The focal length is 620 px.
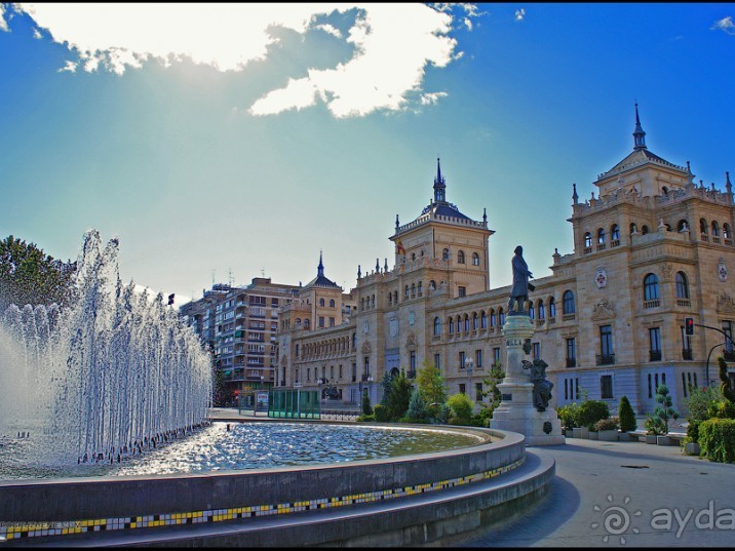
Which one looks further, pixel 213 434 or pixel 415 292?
pixel 415 292

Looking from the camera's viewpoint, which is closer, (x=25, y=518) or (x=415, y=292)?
(x=25, y=518)

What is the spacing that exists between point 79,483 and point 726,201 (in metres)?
44.6

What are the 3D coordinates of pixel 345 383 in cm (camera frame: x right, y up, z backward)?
(-252, -1239, -7154)

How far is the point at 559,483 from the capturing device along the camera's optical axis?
12444 mm

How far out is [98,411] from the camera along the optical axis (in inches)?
603

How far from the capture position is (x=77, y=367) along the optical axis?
594 inches

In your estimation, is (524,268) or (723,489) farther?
(524,268)

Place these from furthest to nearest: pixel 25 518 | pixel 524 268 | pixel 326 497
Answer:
pixel 524 268 > pixel 326 497 > pixel 25 518

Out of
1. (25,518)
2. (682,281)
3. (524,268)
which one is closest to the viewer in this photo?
(25,518)

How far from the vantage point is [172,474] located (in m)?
7.22

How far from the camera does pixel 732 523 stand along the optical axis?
8.63 meters

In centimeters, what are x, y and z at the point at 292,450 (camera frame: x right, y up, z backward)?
(-200, -465, -1651)

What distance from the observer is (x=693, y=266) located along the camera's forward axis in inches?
1506

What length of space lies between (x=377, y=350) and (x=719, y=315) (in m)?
34.1

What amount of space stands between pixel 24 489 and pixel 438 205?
214ft

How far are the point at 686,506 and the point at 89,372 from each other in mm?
13084

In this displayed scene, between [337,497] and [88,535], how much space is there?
2840 millimetres

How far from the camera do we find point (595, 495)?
11.1 m

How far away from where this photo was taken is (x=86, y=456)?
14.0m

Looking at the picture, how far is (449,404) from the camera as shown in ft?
99.1

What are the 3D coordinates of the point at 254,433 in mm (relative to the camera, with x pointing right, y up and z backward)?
(-4533, -6326, -24949)

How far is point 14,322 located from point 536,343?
33.6 metres
